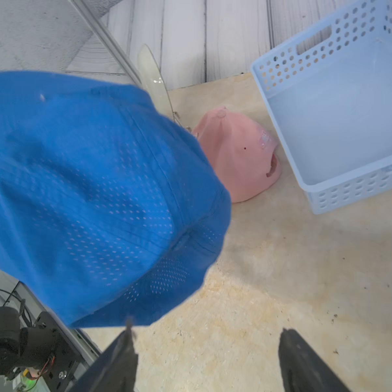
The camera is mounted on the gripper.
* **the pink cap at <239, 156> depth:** 35.2 cm.
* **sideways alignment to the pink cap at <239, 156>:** 4.6 cm right.
